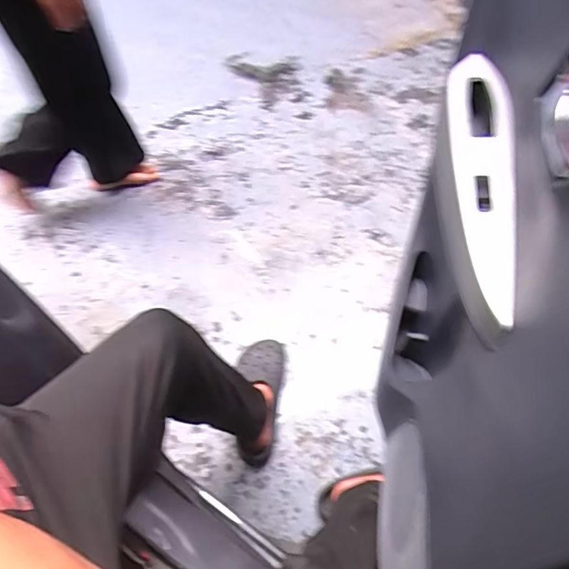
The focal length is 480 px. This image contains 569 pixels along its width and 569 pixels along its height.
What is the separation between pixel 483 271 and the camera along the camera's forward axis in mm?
429

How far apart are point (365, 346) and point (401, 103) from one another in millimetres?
1059

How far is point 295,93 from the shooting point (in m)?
1.719

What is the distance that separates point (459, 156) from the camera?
490 millimetres

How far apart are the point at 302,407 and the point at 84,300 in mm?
631

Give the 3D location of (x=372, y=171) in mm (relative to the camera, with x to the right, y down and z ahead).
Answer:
(288, -369, 1557)

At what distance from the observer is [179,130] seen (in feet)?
5.389

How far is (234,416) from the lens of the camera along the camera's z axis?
33.02 inches

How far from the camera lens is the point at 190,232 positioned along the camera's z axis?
4.559 ft

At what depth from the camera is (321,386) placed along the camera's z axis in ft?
3.752

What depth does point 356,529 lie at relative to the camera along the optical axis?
2.257 ft

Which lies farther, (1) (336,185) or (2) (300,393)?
(1) (336,185)

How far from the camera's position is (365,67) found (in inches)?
72.50

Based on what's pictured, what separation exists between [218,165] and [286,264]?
1.456 feet

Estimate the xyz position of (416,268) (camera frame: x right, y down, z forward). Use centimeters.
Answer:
(19.9, -2.4, 71.9)

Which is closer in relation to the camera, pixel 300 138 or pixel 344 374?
pixel 344 374

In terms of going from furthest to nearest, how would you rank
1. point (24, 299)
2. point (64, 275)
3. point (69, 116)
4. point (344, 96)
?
point (344, 96), point (64, 275), point (69, 116), point (24, 299)

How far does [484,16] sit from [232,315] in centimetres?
88.0

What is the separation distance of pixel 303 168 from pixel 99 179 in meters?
0.628

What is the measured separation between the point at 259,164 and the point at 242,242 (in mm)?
320

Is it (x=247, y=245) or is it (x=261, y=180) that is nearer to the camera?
(x=247, y=245)

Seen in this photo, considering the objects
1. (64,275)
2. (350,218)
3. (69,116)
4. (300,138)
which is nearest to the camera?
(69,116)

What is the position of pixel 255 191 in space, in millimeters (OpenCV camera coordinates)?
(-91, -289, 1483)
